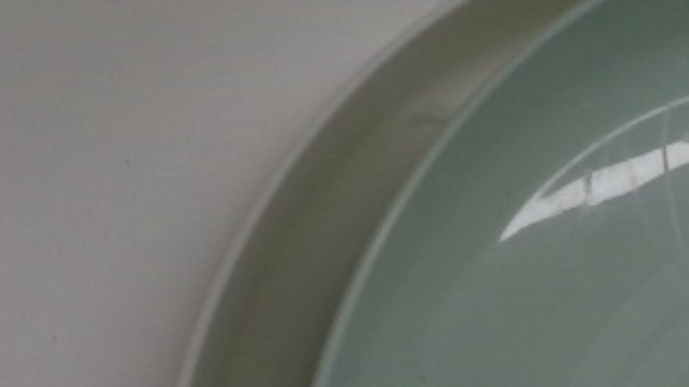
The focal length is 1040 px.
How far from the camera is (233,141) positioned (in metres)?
0.152

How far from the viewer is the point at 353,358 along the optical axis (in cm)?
14.2

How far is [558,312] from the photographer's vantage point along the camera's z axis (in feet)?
0.480

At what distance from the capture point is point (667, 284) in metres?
0.149

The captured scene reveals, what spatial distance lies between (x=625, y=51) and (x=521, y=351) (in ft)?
0.148

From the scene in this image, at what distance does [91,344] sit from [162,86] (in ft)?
0.126

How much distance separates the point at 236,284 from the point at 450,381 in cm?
3.3

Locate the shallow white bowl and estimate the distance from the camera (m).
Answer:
(279, 293), 0.150 m

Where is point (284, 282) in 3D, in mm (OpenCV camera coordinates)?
(-9, 13, 150)

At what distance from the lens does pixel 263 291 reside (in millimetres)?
150

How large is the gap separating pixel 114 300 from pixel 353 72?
48mm

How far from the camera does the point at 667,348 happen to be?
14.9cm

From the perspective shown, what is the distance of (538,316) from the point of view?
146 millimetres

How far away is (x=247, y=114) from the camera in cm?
15.2

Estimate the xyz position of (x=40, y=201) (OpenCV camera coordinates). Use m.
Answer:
(-0.043, 0.001, 0.148)
